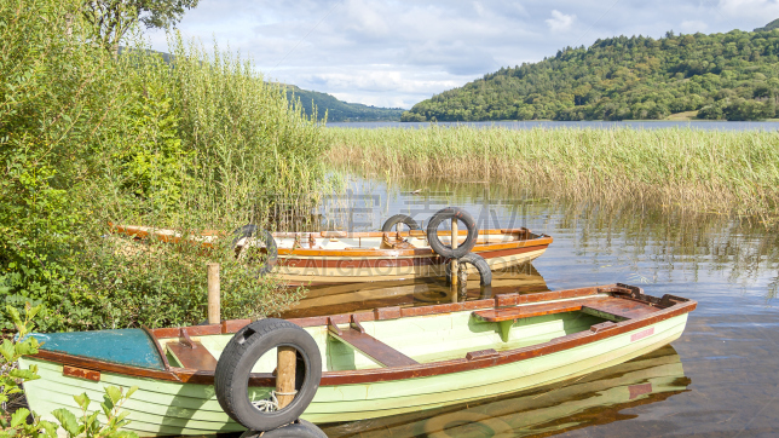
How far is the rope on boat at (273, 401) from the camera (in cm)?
467.2
